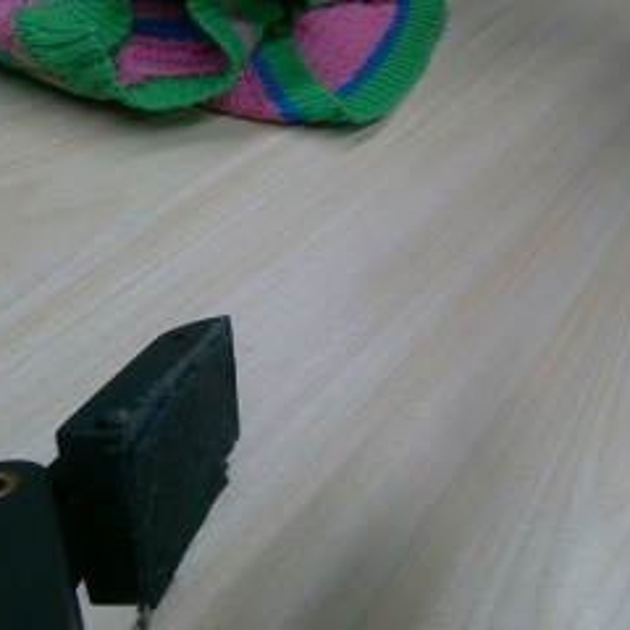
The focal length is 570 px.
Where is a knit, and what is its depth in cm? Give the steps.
Location: (308, 61)
Opposite edges: (1, 61), (426, 61)
Apparent size = 426 − 1 = 425 px
Physical size ≈ 16.7 cm
Distance from the camera = focal length × physical size / apparent size = 570 × 16.7 / 425 = 22.4 cm
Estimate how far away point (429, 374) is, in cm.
16.5
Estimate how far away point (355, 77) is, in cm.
24.3
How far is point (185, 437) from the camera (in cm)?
7.4
